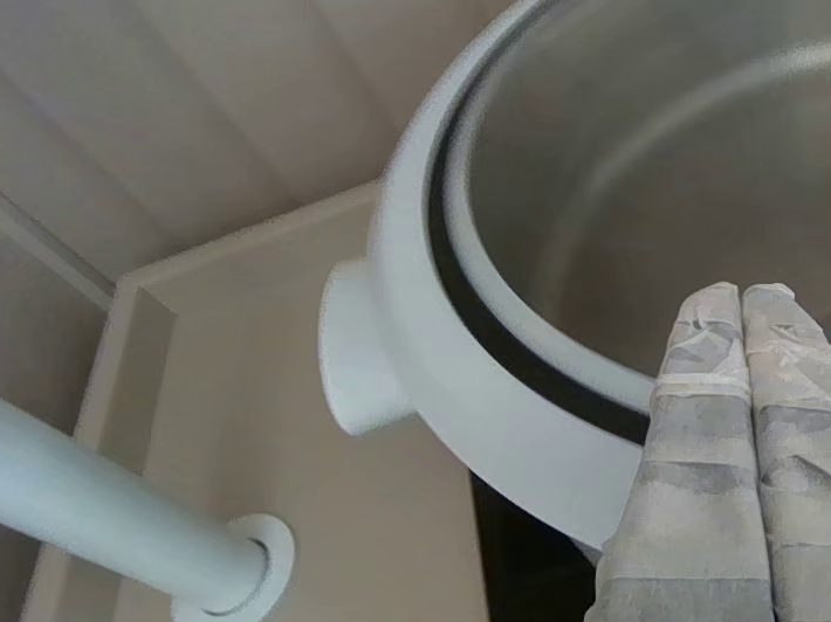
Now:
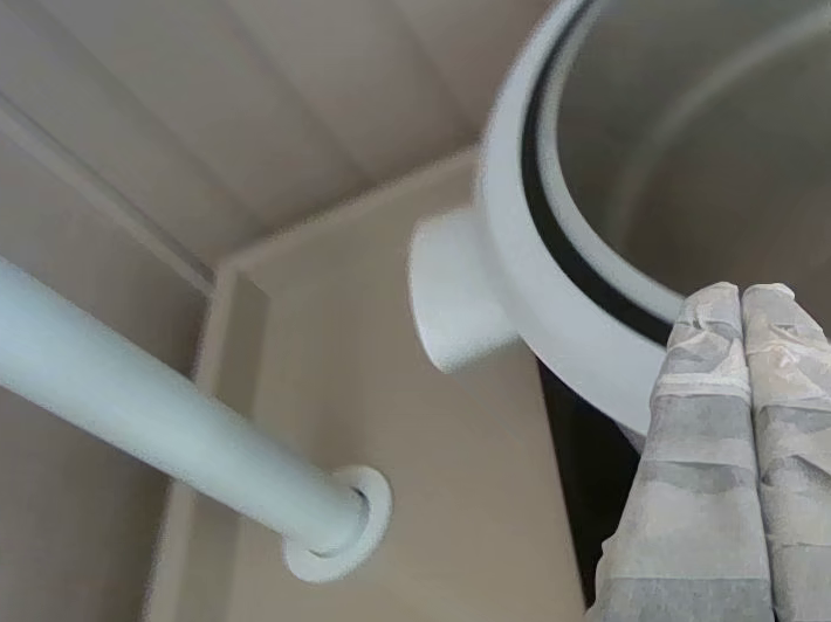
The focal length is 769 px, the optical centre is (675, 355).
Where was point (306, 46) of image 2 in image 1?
[224, 54]
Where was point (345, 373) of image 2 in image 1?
[255, 408]
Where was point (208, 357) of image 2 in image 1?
[101, 382]
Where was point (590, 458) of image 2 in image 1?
[513, 519]
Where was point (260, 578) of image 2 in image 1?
out of view
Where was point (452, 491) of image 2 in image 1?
[363, 548]
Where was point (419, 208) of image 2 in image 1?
[345, 231]
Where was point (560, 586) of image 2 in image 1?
out of view
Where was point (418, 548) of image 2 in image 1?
[322, 610]
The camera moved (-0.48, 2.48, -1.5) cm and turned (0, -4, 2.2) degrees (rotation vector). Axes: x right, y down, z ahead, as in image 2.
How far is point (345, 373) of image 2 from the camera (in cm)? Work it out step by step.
Match in image 1: (255, 408)
Lens distortion: small
Corrected for the turn = (255, 408) rotated by (0, 4, -2.2) degrees = (324, 421)
Shift in y = 421 - 373 = 48 px
Pixels from centre = 421 - 355 = 66 px
Depth = (focal length * move down - pixels from centre * move ahead) / shift = (769 * 2.48 - 66 * (-1.5)) / 48 = (1907.12 - (-99)) / 48 = 2006.12 / 48 = 41.8 cm
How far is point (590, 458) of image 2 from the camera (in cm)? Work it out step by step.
Match in image 1: (513, 519)
Lens distortion: small
Corrected for the turn = (513, 519) rotated by (0, 4, -2.2) degrees = (575, 522)
Shift in y = 522 - 458 = 64 px
Pixels from centre = 522 - 355 = 167 px
Depth = (focal length * move down - pixels from centre * move ahead) / shift = (769 * 2.48 - 167 * (-1.5)) / 64 = (1907.12 - (-250.5)) / 64 = 2157.62 / 64 = 33.7 cm
